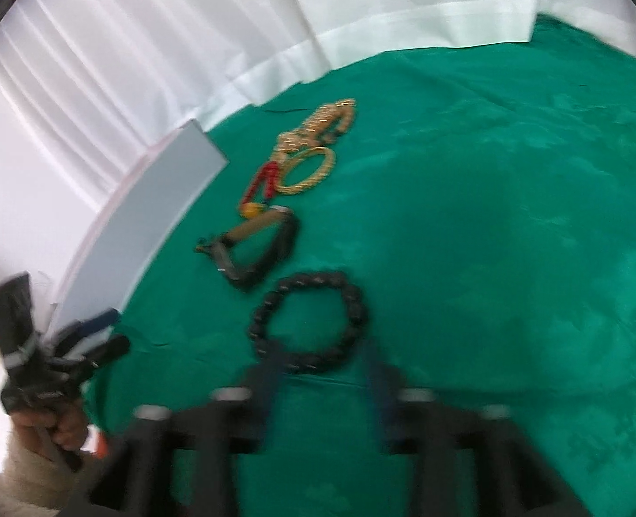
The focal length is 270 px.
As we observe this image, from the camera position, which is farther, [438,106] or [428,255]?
[438,106]

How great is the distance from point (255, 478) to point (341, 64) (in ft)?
2.018

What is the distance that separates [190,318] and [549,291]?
258mm

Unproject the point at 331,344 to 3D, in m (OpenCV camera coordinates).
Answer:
(0.007, 0.046, 0.140)

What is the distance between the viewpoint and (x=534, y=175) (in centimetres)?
13.0

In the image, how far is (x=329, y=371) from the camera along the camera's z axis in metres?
0.132

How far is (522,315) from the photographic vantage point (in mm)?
98

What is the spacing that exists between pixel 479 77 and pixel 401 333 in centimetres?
29.9

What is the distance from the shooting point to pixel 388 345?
12.5 centimetres

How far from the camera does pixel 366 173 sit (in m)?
0.209

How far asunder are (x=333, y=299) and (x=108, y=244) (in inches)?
13.08

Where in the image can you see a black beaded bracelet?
[309, 322]

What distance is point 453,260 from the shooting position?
13.2cm

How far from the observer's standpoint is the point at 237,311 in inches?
7.55

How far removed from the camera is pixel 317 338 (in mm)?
146

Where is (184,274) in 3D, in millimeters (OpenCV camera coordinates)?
(-143, 16, 266)

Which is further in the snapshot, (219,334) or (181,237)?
(181,237)

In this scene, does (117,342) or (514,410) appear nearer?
(514,410)
